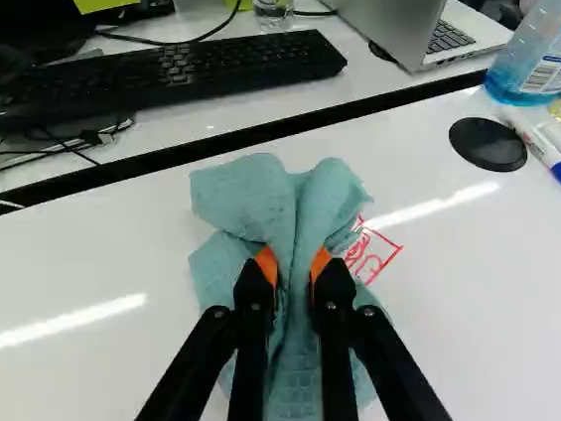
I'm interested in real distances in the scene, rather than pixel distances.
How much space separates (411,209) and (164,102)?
0.32 meters

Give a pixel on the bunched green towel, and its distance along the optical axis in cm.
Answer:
(265, 198), 18.1 cm

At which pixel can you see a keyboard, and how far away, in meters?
(166, 73), 0.308 meters

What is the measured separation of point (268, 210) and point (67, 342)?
190 mm

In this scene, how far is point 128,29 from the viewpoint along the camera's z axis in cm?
43.5

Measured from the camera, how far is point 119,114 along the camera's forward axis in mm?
300

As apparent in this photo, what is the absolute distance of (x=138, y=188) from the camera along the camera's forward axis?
265 mm

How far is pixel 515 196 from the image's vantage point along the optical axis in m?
0.23

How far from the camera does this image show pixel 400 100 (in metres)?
0.33

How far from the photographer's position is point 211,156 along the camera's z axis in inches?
11.84

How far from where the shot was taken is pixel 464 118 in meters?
0.29

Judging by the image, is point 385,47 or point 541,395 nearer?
point 541,395

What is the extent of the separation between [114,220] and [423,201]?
0.31 meters

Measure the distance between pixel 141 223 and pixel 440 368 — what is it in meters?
0.29

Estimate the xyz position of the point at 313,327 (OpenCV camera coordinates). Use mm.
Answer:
(19, 66, 134)

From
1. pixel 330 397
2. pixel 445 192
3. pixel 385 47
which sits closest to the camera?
pixel 330 397

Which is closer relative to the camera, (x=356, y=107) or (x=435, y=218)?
(x=435, y=218)

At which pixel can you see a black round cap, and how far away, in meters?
(488, 144), 0.269 meters

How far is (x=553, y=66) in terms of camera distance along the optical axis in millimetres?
250

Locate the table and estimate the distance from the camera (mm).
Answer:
[86, 252], 229 mm

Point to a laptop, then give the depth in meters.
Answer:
(384, 9), 0.324 meters

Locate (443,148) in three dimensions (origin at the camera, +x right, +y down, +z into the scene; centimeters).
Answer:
(19.4, -7.4, 27.2)
